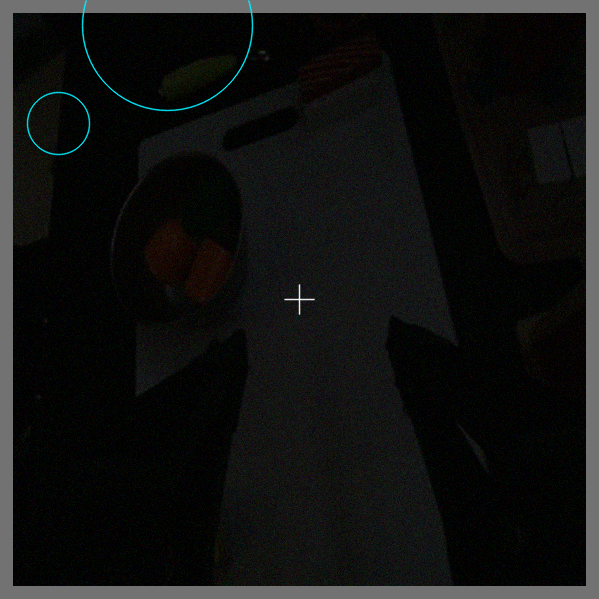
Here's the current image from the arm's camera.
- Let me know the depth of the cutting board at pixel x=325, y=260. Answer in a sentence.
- I'd estimate 30.2 centimeters.
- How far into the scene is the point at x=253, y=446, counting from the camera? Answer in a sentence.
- It's 27.0 centimeters away.
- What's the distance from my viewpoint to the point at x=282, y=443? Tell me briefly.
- 26.7 centimeters.
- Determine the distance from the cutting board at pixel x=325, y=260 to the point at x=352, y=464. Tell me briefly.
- Roughly 12.5 centimeters in a straight line.
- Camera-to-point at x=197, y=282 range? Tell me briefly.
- Close to 28.0 centimeters.
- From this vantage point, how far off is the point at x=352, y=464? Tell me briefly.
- Somewhere near 25.3 centimeters.
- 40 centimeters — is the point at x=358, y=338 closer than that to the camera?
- Yes
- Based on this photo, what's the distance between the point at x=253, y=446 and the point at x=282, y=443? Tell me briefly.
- Approximately 2.3 centimeters.
